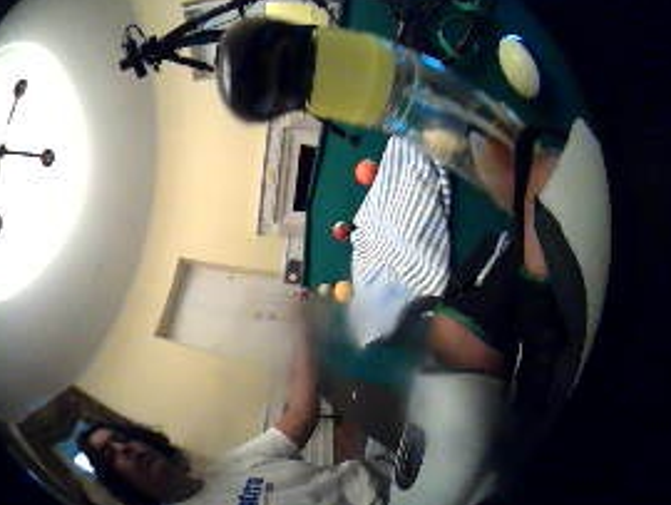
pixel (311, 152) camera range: 2.94 m
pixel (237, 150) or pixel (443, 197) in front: pixel (443, 197)
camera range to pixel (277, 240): 3.16 m
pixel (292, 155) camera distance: 2.94 m
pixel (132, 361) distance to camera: 1.54 m
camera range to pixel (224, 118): 2.52 m
